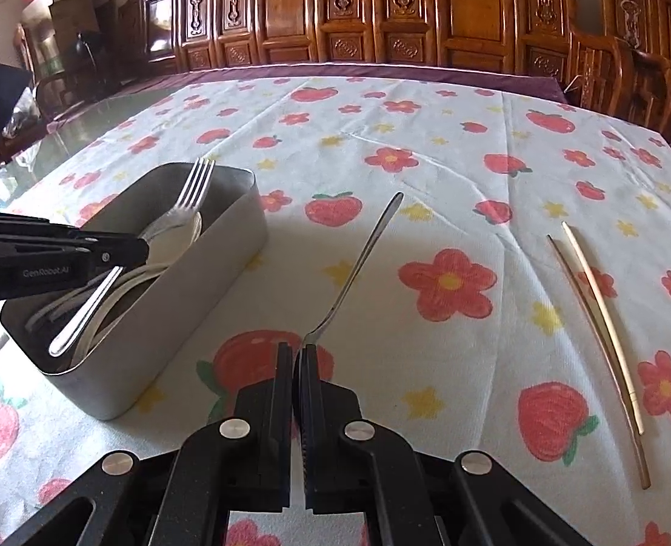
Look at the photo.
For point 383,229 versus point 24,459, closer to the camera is point 24,459.
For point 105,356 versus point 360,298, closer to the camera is point 105,356.
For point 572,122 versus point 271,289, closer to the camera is point 271,289.
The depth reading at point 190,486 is 59 millimeters.
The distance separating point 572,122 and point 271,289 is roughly 512 millimeters.
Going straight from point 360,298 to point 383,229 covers 76 millimeters.
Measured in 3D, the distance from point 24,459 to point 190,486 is 216 millimeters.
